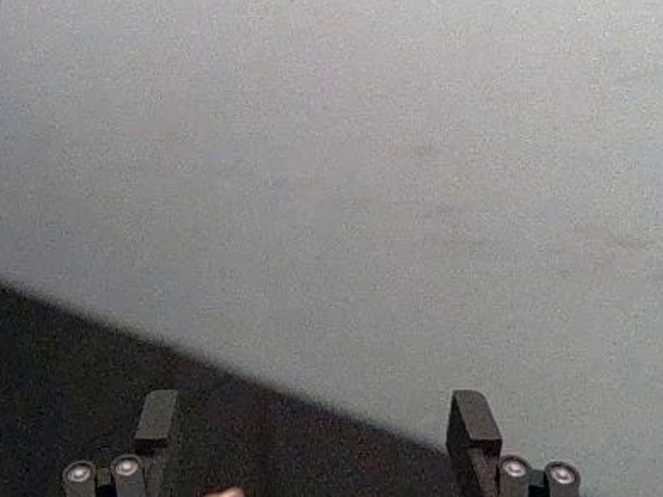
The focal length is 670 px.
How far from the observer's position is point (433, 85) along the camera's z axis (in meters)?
0.440

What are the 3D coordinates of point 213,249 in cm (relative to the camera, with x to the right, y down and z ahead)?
(-10.2, 0.0, 58.0)

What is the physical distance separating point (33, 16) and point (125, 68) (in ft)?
0.421

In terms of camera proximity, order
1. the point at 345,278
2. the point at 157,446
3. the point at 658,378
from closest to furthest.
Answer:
the point at 157,446, the point at 658,378, the point at 345,278

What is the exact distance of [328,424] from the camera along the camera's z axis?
52.8 centimetres

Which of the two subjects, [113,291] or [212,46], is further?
[113,291]

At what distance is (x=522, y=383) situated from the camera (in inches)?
18.62

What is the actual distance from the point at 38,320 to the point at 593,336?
51.6 cm

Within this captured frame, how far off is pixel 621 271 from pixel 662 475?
0.135 metres

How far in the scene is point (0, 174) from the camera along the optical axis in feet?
2.311

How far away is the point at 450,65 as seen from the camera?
1.411 feet

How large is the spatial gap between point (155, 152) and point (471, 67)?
0.291m

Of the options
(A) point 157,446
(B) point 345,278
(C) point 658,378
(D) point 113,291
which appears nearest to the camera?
(A) point 157,446

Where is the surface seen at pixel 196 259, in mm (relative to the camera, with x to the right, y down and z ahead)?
(-120, 10, 593)

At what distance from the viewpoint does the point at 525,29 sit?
1.316ft

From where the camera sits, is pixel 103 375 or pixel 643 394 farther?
pixel 103 375

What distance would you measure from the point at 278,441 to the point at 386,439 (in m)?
0.080

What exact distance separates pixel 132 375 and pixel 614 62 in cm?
44.3

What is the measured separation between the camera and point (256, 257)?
0.558m

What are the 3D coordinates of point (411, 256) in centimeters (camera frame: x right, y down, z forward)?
(5.6, 0.5, 48.7)

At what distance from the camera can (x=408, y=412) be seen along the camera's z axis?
1.732 feet

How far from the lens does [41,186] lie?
0.674 meters

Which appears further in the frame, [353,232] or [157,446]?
[353,232]
